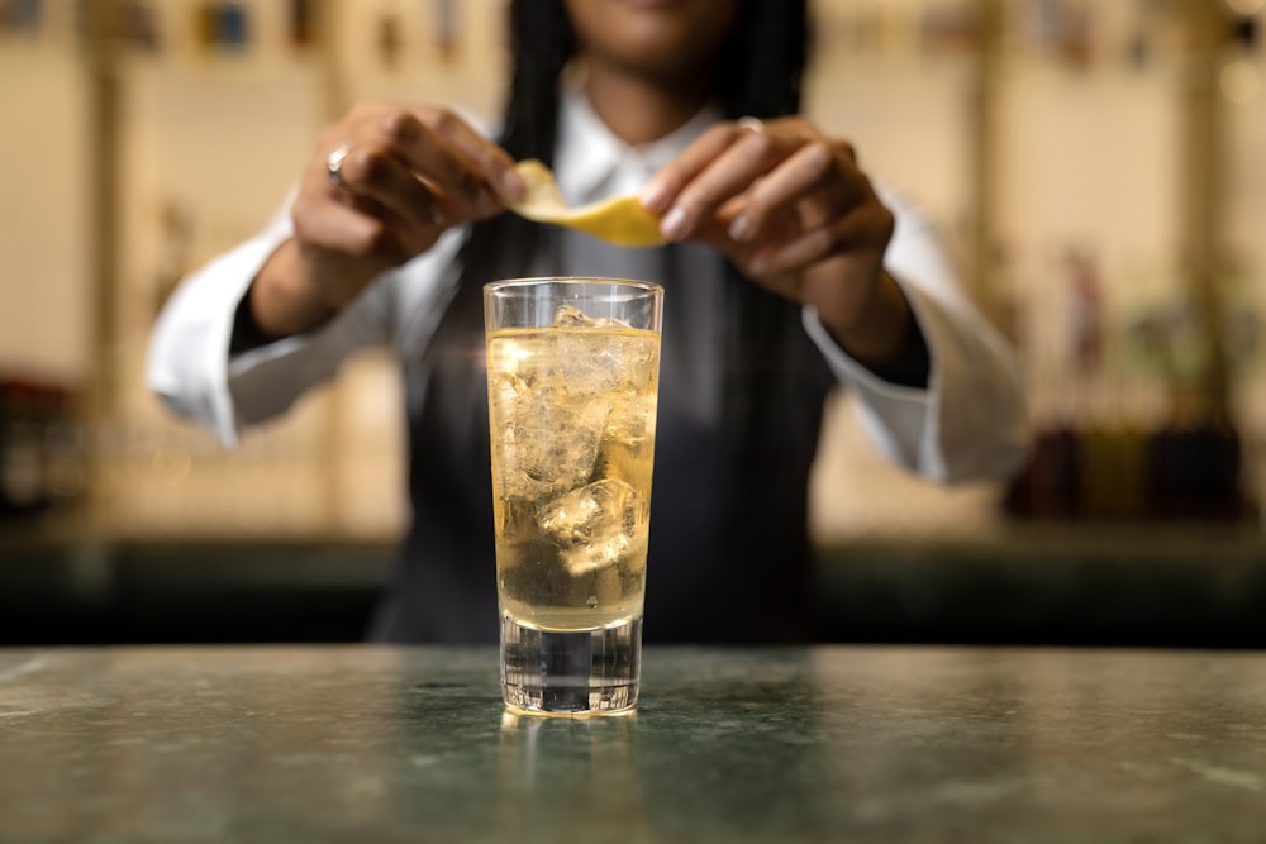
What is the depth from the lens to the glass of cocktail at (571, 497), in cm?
70.8
